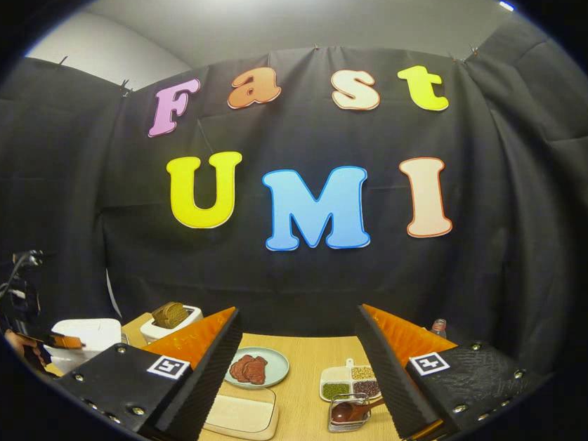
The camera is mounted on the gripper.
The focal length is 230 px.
1. Which of the spot at pixel (476, 135) and the spot at pixel (426, 350) is at the front, depth-wise?
[A] the spot at pixel (426, 350)
[B] the spot at pixel (476, 135)
A
2. Say the depth of the spot at pixel (103, 211).
[A] 172.8 centimetres
[B] 356.0 centimetres
[C] 40.7 centimetres
[D] 83.9 centimetres
D
3. Checking: how far is the spot at pixel (355, 191) from my camera right now?
[A] 132.9 centimetres
[B] 72.0 centimetres
B
4. depth from camera for the spot at pixel (121, 185)
[A] 82.1 centimetres
[B] 18.2 centimetres
[C] 38.6 centimetres
[D] 8.5 centimetres
A
5. is the camera less than 150 centimetres away from the spot at pixel (143, 237)
[A] Yes
[B] No
A
